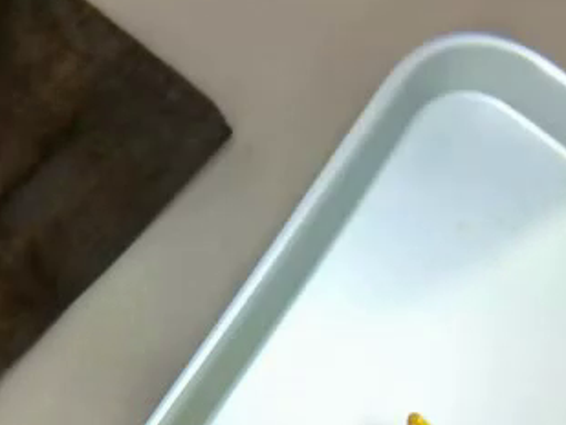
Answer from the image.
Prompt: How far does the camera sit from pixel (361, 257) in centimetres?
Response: 25.6

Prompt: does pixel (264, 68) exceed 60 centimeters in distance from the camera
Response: nope

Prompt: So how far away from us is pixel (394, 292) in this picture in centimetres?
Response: 25.4

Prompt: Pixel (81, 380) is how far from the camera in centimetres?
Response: 23.4

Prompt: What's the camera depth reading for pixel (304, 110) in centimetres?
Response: 27.3

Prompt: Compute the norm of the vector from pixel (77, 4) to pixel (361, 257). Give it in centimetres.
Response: 16.0

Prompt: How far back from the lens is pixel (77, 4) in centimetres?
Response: 27.2

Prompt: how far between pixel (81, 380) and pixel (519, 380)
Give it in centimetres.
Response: 17.0

